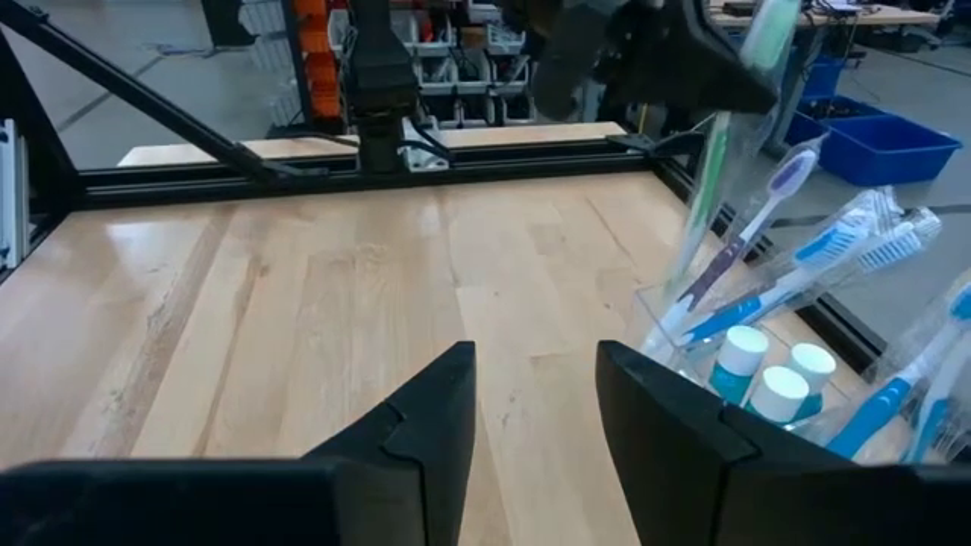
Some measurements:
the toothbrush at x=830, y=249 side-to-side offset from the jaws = Right by 16.1 cm
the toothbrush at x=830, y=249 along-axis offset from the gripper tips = 13.7 cm
